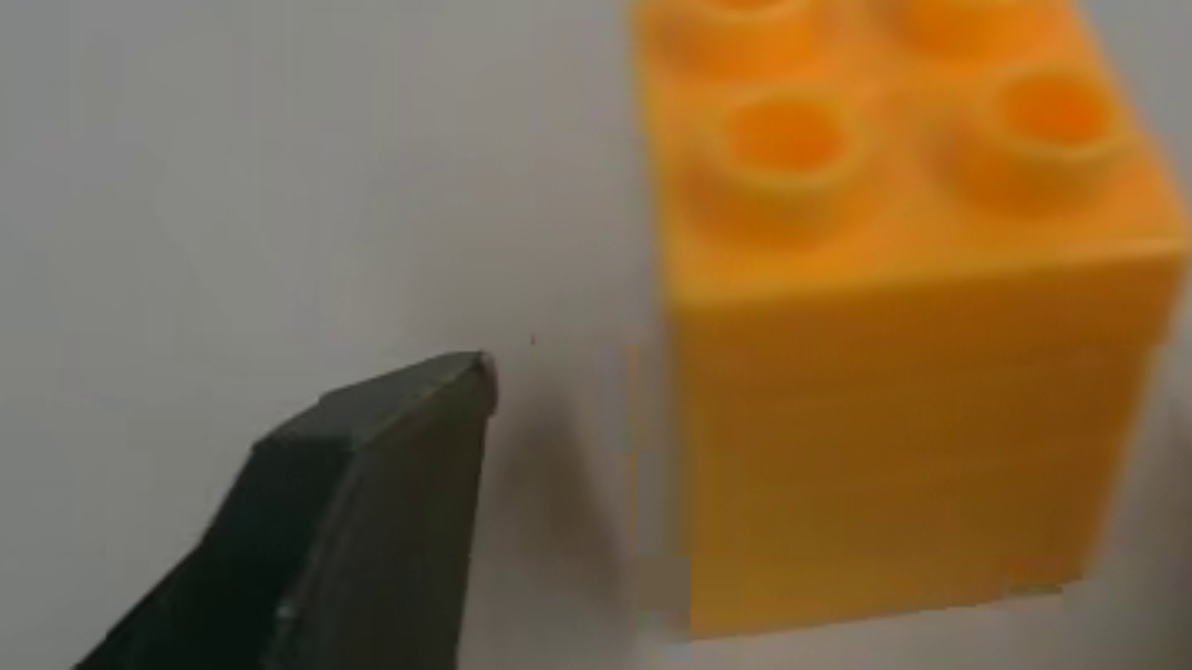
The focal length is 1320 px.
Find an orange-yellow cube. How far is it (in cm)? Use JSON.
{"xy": [914, 210], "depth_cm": 8.0}
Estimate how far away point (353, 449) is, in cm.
7.3
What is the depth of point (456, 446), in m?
0.084
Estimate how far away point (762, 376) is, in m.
0.081
